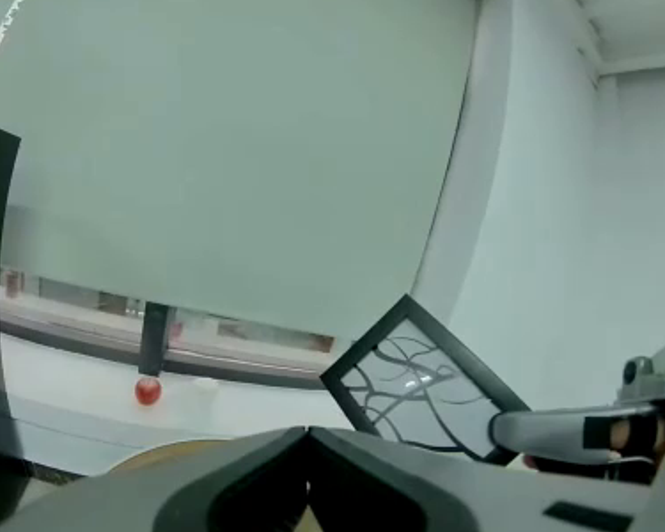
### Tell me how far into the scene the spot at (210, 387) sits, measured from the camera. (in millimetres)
approx. 681 mm

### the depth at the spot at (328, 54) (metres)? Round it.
approx. 0.79 m

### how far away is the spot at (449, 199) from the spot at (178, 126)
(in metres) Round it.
approx. 0.97 m

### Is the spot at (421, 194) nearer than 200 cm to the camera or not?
yes

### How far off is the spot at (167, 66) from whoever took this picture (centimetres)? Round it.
approx. 61 cm

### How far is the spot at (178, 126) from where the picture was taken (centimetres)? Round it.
approx. 65 cm

